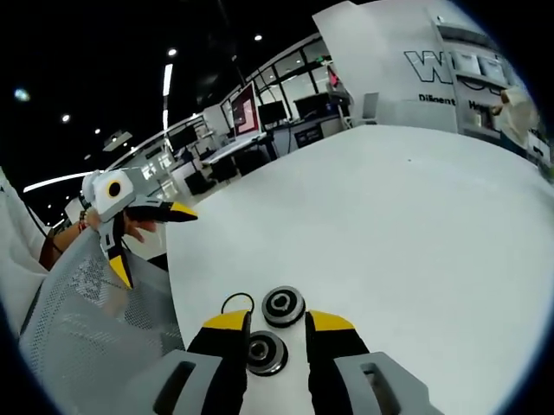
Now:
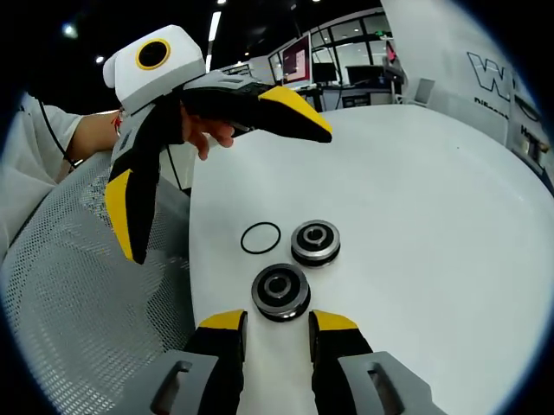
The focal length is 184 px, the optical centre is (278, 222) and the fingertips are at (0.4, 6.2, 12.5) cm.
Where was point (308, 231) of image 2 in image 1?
[274, 299]
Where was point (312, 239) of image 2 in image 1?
[279, 306]
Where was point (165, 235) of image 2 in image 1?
[149, 309]
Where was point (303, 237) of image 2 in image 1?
[271, 305]
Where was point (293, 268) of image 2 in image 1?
[268, 333]
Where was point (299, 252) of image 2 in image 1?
[271, 319]
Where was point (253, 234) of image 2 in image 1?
[230, 306]
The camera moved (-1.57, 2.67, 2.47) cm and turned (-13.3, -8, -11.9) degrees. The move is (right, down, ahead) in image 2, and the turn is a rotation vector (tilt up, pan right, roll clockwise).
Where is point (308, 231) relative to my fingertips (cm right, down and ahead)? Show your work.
Same point in image 1: (274, 299)
Lens distortion: too large to triangulate
Estimated depth ≈ 15.4 cm
Right of the camera = (x - centre x) · depth / focal length = (308 - 278) · 15.4 / 184 = 2.5 cm
Down from the camera = (y - centre y) · depth / focal length = (231 - 222) · 15.4 / 184 = 0.8 cm
Offset = (right, down, depth) - fingertips = (2.5, 0.8, 15.4) - (0.4, 6.2, 12.5) = (2.1, -5.4, 2.9) cm
Between the fingers? no
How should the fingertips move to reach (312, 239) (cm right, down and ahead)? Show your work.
Same point in image 1: (279, 306)
Lens distortion: too large to triangulate
Estimated depth ≈ 14.8 cm
Right of the camera = (x - centre x) · depth / focal length = (312 - 278) · 14.8 / 184 = 2.7 cm
Down from the camera = (y - centre y) · depth / focal length = (239 - 222) · 14.8 / 184 = 1.4 cm
Offset = (right, down, depth) - fingertips = (2.7, 1.4, 14.8) - (0.4, 6.2, 12.5) = (2.3, -4.8, 2.3) cm
Between the fingers? no
